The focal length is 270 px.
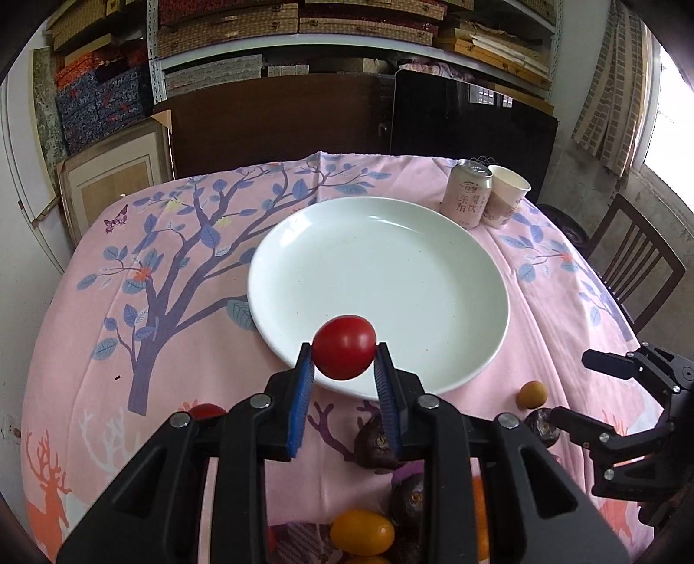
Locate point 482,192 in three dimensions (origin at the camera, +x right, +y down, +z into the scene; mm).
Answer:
(187, -125, 310)

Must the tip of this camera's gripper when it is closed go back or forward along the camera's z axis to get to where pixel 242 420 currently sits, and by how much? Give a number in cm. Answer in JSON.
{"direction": "back", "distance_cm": 6.5}

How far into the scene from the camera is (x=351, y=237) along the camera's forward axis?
314 millimetres

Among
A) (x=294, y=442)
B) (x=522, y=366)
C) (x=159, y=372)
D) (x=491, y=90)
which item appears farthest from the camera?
(x=491, y=90)

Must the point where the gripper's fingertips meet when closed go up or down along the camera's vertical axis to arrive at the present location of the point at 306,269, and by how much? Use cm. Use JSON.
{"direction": "up", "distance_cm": 5.2}

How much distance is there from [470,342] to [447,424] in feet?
0.584

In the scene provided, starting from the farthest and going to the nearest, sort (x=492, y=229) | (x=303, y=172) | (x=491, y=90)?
(x=491, y=90) > (x=303, y=172) > (x=492, y=229)

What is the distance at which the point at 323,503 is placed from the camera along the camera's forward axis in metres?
0.140

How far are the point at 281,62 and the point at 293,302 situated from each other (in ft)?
3.550

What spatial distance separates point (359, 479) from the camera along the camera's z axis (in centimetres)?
15.4

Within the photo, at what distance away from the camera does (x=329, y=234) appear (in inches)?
12.14

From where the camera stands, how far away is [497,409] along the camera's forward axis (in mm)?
188

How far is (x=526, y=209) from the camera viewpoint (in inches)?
15.84

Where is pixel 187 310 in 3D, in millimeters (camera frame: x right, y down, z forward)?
(-159, 25, 239)

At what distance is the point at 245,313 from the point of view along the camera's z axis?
9.56 inches

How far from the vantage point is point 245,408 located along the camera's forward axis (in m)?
0.070

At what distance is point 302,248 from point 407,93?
2.862 ft

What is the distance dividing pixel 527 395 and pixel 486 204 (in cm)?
28.5

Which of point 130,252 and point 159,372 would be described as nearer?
point 159,372

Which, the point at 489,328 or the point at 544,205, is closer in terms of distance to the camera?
the point at 489,328

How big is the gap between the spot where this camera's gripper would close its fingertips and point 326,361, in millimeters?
24

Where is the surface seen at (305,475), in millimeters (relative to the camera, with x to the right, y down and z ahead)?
(-27, 135, 154)

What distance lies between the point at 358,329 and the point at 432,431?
0.184 ft

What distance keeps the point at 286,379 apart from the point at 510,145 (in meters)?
1.383

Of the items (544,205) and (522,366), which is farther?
(544,205)

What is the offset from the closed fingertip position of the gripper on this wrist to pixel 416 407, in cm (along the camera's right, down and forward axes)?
(2.2, 0.2, -5.8)

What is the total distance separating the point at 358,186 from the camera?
40.7 cm
